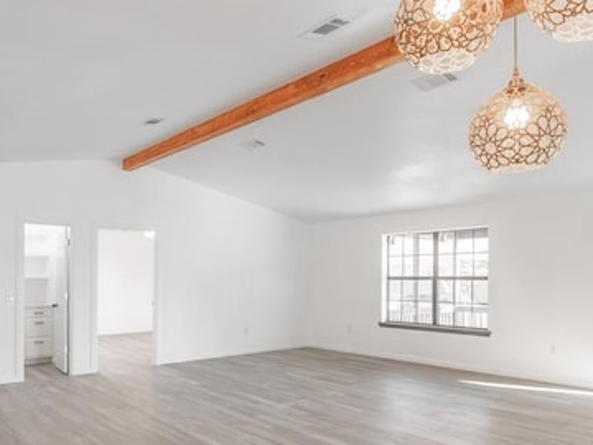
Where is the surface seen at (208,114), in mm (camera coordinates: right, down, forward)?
(-939, -1109, 5238)

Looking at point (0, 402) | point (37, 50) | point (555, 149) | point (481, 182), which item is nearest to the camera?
point (555, 149)

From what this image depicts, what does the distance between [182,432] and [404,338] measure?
15.6ft

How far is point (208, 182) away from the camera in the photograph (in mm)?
7910

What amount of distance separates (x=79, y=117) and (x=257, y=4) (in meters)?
2.47

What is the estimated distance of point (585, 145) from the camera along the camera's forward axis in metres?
5.22

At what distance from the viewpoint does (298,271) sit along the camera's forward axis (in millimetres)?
9580

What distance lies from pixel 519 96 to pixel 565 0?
53cm

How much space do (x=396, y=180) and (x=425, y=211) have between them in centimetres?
148

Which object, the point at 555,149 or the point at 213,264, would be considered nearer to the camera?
the point at 555,149

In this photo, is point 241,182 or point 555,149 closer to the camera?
point 555,149

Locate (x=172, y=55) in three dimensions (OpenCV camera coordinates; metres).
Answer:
(-0.88, -1.15, 3.52)

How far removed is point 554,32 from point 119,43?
2507mm

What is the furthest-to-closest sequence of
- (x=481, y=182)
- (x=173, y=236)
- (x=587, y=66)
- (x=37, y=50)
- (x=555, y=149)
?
(x=173, y=236), (x=481, y=182), (x=587, y=66), (x=37, y=50), (x=555, y=149)

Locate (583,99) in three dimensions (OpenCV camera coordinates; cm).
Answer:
(232, -98, 440)

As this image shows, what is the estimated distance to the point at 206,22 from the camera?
3100 millimetres

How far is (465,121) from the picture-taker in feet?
15.9

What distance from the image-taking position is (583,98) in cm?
438

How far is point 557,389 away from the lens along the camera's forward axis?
238 inches

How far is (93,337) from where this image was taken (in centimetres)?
658

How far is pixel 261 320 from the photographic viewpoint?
8802 mm

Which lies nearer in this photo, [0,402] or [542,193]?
[0,402]

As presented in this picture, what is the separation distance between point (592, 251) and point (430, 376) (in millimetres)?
2472
